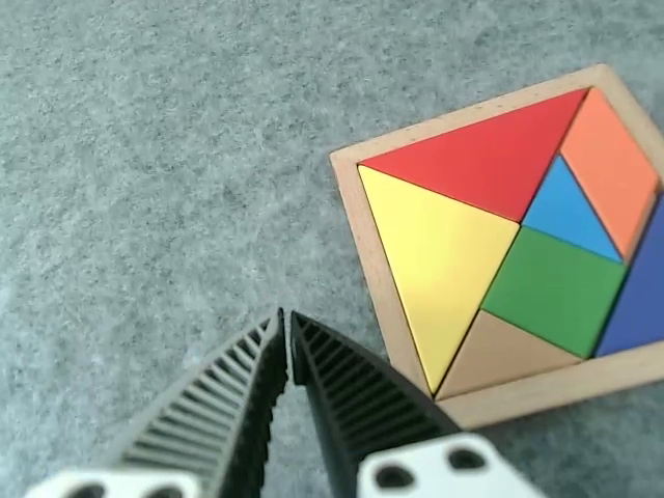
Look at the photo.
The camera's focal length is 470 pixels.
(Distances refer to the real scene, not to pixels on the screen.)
- The spot at x=452, y=142 is how far from the spot at x=603, y=297?
- 0.081m
- The spot at x=591, y=397 or the spot at x=452, y=142: which one is farther away from the camera?
- The spot at x=452, y=142
- Is the distance from the camera to the spot at x=603, y=297 greater than the distance to the spot at x=348, y=217? Reply YES or NO.
- NO
- What's the camera depth reading for the spot at x=160, y=184?
- 0.232m
